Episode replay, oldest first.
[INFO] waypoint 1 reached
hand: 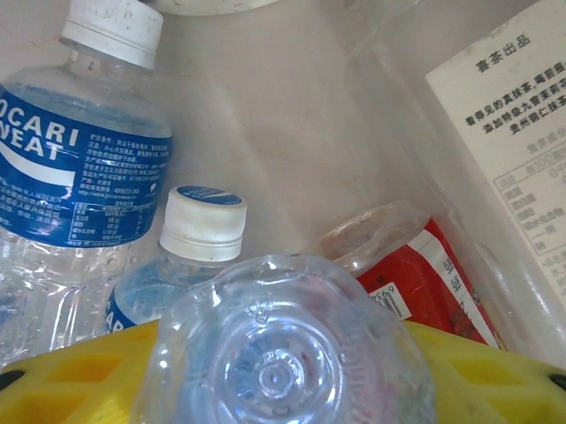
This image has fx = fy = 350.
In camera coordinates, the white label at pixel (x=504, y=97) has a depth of 0.081 meters.
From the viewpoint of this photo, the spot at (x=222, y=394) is 0.062 meters away.
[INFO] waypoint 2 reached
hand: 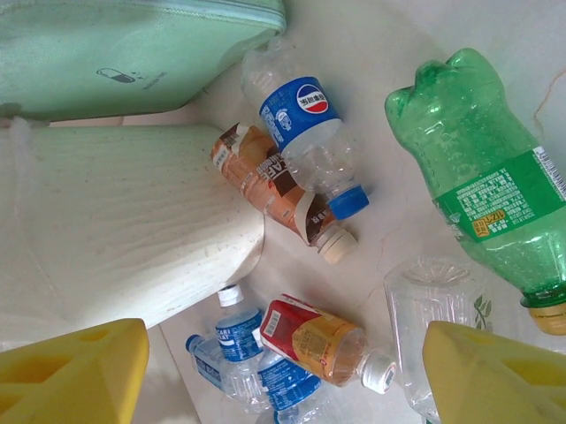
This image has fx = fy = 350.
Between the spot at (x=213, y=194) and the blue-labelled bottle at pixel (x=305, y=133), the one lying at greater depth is the spot at (x=213, y=194).
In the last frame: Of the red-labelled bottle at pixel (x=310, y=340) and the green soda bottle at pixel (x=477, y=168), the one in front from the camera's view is the green soda bottle.
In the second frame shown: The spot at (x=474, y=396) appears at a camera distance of 0.071 meters.
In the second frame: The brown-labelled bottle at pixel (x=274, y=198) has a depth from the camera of 0.317 meters.
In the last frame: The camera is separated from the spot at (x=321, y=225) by 0.308 meters.
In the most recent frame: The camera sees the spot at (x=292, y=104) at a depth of 0.268 meters.
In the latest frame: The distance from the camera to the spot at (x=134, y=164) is 0.327 meters.
